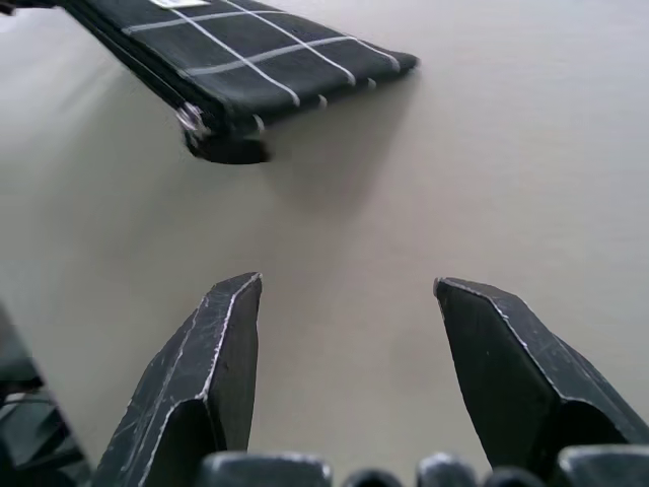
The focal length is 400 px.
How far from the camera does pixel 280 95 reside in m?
0.15

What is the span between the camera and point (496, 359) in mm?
70

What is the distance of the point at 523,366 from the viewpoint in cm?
6.3

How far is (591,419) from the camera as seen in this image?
5.6 centimetres

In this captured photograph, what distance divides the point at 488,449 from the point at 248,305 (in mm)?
52

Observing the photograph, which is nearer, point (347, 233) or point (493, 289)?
point (493, 289)

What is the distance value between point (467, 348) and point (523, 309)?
0.01 m

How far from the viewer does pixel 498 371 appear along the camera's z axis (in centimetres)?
6.9

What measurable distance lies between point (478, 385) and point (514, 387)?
0.042 ft

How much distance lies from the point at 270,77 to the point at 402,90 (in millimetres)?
73

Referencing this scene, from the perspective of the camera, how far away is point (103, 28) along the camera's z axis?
0.16 meters

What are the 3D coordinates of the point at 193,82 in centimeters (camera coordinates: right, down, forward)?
(-4.5, -5.7, 14.2)

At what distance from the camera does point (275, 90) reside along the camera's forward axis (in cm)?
15.5

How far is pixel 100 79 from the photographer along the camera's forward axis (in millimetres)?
287

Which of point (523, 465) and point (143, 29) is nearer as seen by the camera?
point (523, 465)

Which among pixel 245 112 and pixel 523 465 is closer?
pixel 523 465

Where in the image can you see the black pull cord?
[225, 149]

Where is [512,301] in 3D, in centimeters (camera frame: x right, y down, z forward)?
(3.5, 1.1, 7.3)
